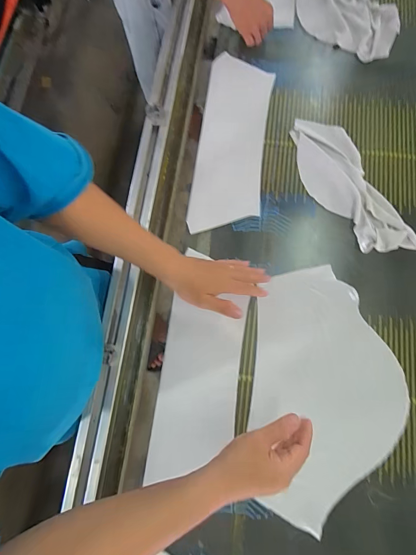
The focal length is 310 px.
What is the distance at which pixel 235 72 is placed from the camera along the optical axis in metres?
0.68

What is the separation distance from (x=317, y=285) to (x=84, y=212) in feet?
1.43

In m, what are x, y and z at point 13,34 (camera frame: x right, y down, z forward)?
(-0.998, -1.256, 1.538)

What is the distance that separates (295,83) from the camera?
727mm

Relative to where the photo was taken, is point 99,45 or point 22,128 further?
point 99,45

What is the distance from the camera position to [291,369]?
602 millimetres

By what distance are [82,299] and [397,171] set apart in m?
0.68

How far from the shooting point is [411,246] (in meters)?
0.59

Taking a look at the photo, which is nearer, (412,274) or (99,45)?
(412,274)

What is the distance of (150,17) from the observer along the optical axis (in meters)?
0.75

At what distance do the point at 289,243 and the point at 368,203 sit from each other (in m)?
0.18

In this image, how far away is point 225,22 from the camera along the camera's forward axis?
76.8 cm

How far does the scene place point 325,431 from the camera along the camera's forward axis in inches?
22.29

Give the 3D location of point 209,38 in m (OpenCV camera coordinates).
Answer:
(0.005, -0.641, 0.768)

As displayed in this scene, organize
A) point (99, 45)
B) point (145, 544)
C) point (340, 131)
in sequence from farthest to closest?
point (99, 45) > point (340, 131) > point (145, 544)

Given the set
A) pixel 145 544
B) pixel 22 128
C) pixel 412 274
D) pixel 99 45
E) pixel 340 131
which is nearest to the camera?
pixel 22 128

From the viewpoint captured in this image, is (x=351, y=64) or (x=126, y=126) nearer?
(x=351, y=64)

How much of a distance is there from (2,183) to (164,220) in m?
0.36

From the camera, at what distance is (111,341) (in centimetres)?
59.6

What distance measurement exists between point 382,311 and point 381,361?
9.1 cm

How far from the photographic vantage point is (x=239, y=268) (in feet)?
1.79

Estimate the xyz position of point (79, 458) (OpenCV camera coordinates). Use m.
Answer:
(-0.215, 0.301, 0.572)

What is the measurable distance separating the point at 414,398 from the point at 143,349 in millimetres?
507
